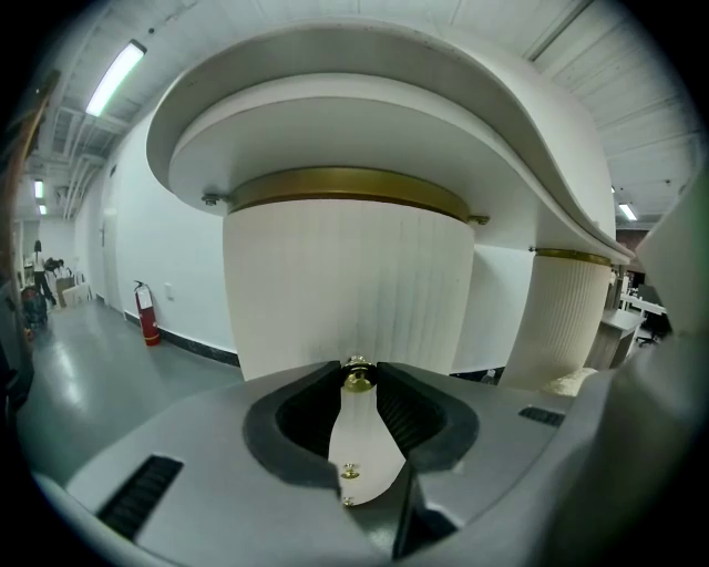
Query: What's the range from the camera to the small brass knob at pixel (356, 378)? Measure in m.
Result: 0.094m
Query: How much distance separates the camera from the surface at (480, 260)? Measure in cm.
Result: 61.7cm
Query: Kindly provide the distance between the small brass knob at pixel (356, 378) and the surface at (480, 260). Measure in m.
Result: 0.758m
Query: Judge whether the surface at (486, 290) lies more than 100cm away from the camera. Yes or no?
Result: no
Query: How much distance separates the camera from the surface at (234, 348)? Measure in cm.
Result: 77.2cm
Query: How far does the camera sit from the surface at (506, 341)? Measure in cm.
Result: 68.6cm
